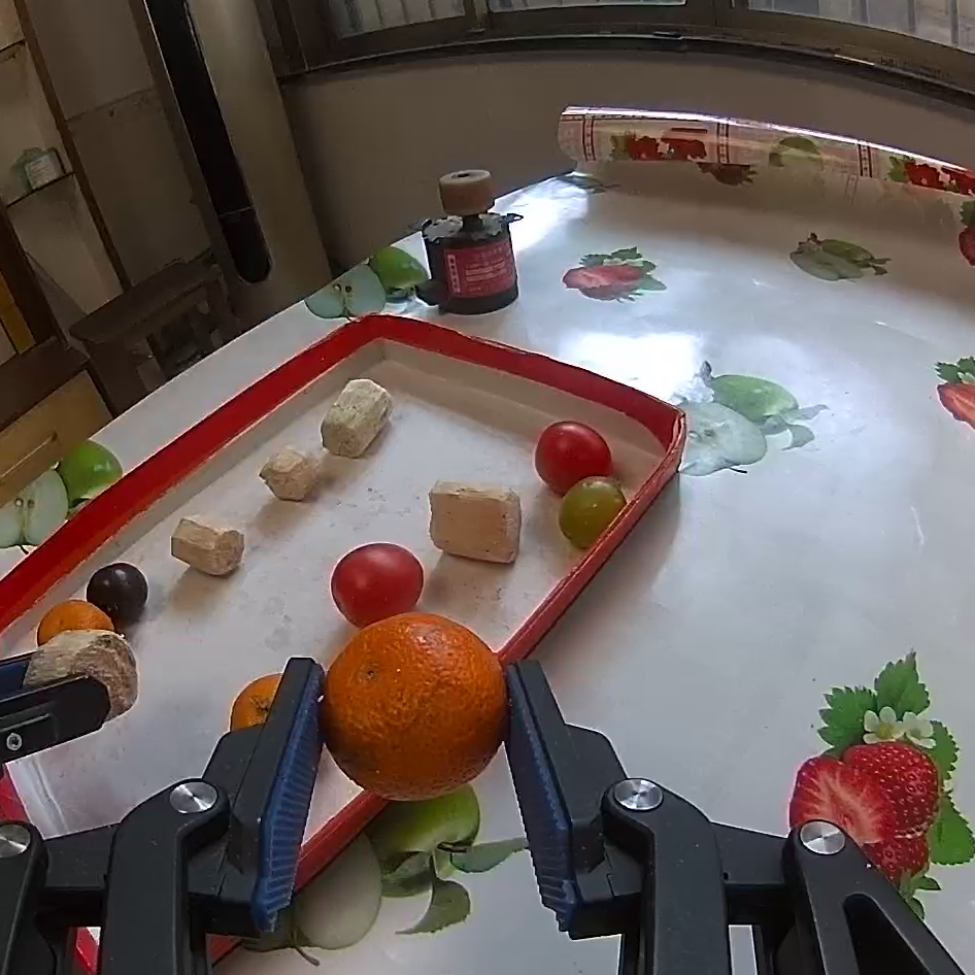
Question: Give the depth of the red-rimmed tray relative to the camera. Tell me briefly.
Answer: Seen from the camera, the red-rimmed tray lies at a depth of 330mm.

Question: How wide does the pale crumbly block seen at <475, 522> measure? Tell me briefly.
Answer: The real-world width of the pale crumbly block seen at <475, 522> is close to 35mm.

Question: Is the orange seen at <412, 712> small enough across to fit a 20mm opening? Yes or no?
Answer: no

